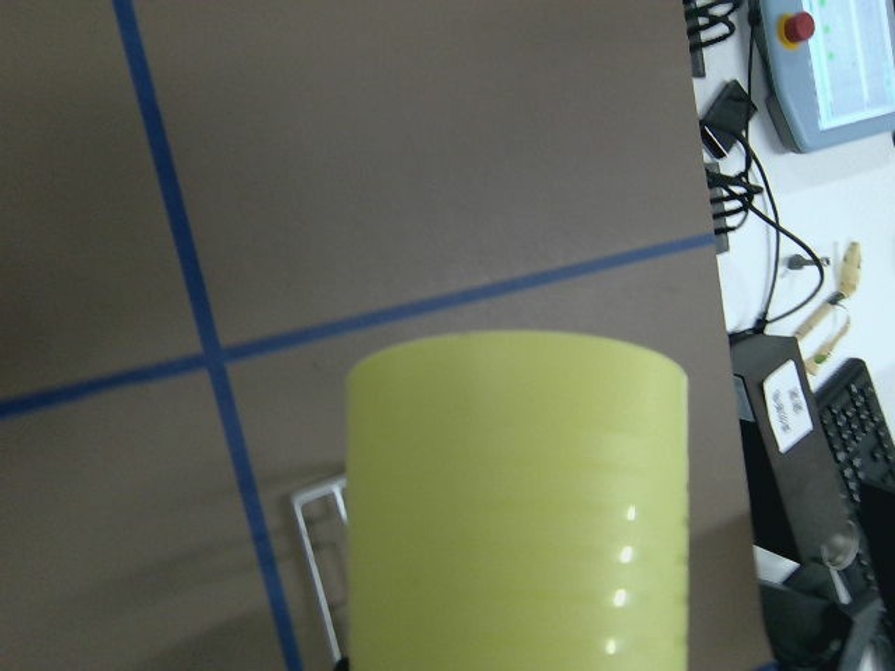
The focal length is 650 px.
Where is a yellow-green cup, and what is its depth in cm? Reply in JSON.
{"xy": [518, 457], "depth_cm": 12.9}
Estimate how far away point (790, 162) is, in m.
0.709
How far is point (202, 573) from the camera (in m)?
0.383
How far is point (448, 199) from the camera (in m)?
0.433
